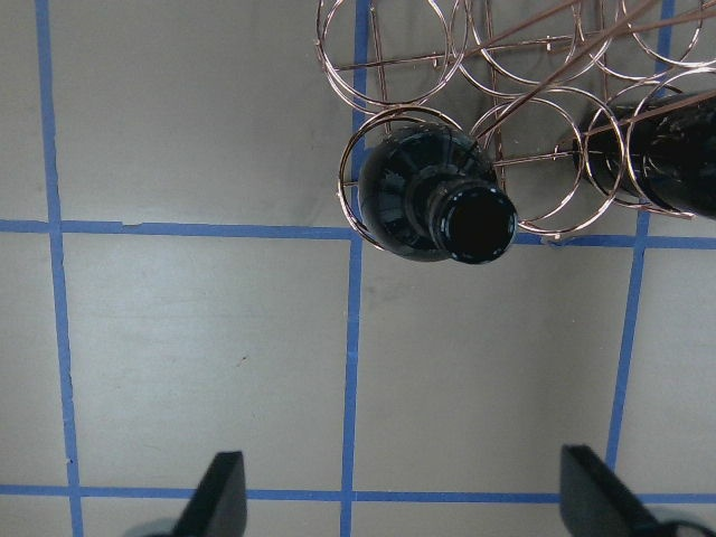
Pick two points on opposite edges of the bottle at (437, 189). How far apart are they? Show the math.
True span: about 6.8 cm
Edge pixels: (434, 259), (441, 125)
Apparent span = sqrt((441 - 434)^2 + (259 - 125)^2) = 134 px
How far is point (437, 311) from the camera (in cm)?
43.9
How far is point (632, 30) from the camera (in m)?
0.400
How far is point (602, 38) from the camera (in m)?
0.399
